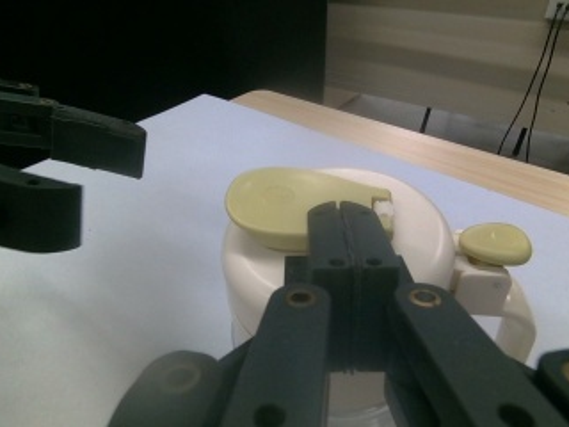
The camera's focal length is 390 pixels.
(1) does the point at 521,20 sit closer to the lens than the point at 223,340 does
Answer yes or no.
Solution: No
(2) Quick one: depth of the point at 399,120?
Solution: 163.9 cm
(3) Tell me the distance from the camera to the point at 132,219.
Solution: 33.5 cm
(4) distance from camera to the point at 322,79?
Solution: 134.3 cm
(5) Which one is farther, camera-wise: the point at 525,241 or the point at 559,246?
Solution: The point at 559,246
